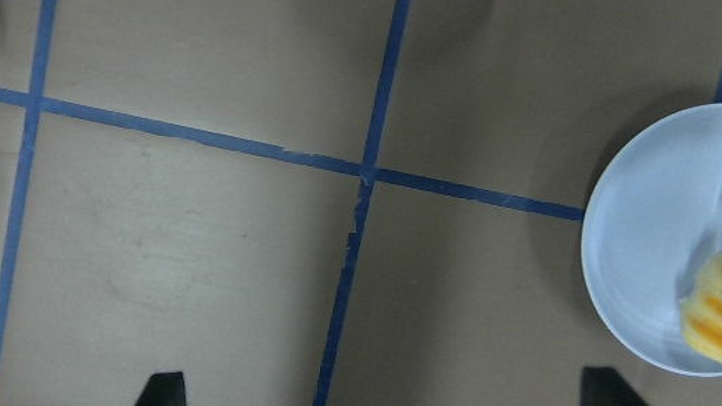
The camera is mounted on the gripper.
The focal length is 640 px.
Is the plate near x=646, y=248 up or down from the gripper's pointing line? Move down.
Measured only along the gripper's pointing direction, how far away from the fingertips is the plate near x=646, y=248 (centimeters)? Estimated 31.8 cm.
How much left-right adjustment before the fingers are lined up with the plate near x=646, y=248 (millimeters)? Close to 222 mm to the right.
